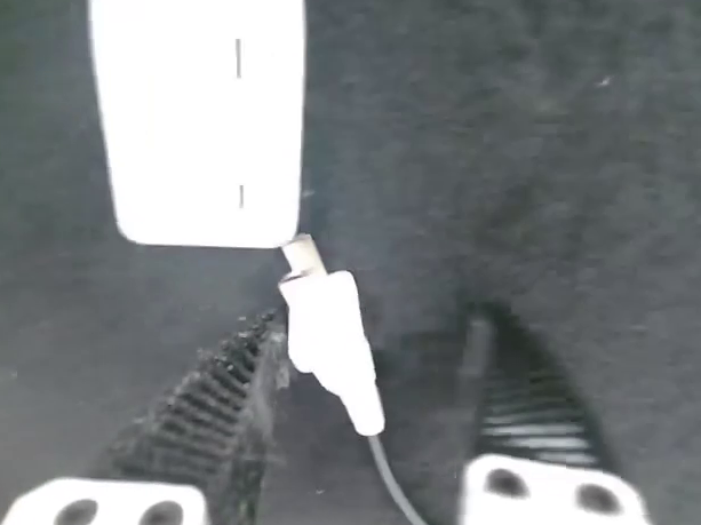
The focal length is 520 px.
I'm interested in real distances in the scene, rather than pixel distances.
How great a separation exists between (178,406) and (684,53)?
0.369 ft

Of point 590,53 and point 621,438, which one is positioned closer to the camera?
point 590,53

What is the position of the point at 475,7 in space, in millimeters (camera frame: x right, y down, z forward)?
(22, -45, 91)

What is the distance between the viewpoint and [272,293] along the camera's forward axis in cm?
11.7

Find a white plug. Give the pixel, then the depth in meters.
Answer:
[325, 333], 0.112 meters

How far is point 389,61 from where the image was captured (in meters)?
0.095

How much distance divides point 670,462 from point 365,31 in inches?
5.77

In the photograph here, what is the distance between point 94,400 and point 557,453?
0.349 feet

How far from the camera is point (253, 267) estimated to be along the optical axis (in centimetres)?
11.4

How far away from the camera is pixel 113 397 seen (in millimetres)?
129

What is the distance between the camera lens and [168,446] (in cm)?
8.4

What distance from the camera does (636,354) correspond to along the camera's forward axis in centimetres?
13.2

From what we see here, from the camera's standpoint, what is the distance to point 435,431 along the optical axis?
14.1 cm

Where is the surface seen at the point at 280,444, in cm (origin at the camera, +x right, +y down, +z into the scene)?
(-1.9, 4.9, 14.1)

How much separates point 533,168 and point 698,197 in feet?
0.122

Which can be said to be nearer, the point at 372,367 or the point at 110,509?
the point at 110,509

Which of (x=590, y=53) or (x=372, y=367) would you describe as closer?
(x=590, y=53)

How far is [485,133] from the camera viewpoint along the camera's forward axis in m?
0.102

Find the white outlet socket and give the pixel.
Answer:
(198, 109)
